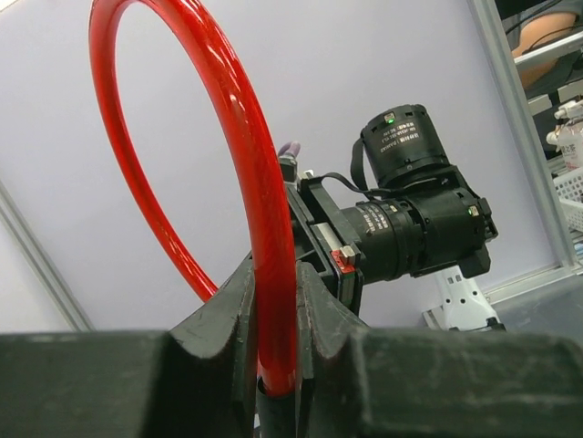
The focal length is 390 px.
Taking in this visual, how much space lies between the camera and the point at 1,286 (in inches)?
30.43

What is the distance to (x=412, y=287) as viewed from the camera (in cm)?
83.6

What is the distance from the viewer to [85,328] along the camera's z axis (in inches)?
35.35

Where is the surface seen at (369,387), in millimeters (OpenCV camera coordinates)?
(6, 14, 33)

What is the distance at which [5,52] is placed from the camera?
0.76 metres

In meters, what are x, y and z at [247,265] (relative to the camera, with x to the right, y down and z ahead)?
(-0.015, 0.016, 0.135)

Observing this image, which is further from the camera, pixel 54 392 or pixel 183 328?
pixel 183 328

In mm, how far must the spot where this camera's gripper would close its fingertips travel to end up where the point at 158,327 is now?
838

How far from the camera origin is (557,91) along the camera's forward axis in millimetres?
797

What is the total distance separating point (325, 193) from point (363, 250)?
47 millimetres

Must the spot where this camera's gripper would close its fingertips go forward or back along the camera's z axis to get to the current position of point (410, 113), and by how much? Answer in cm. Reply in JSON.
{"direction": "forward", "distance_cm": 15.3}

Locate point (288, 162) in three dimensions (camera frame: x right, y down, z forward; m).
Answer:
(-0.003, -0.047, 0.331)

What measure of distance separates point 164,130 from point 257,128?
72.9 cm

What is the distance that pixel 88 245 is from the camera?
85.9 cm

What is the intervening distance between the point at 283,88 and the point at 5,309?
2.293 feet

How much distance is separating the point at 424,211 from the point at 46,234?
870 millimetres

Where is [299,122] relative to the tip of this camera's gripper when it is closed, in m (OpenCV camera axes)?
(0.021, -0.201, 0.600)

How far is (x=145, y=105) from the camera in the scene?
0.77 metres

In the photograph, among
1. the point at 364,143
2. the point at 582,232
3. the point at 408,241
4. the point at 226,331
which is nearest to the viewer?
the point at 226,331

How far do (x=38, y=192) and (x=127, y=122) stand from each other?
26.5cm

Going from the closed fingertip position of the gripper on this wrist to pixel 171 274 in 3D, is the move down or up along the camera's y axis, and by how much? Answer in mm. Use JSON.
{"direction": "down", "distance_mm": 102}

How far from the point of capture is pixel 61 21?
2.416ft

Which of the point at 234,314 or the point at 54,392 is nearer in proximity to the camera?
the point at 54,392

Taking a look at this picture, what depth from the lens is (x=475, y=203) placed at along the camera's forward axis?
0.28 m

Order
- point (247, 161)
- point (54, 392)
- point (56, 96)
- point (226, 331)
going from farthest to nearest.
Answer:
point (56, 96) → point (247, 161) → point (226, 331) → point (54, 392)

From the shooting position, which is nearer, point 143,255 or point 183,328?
point 183,328

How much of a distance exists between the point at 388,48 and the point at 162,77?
0.42 meters
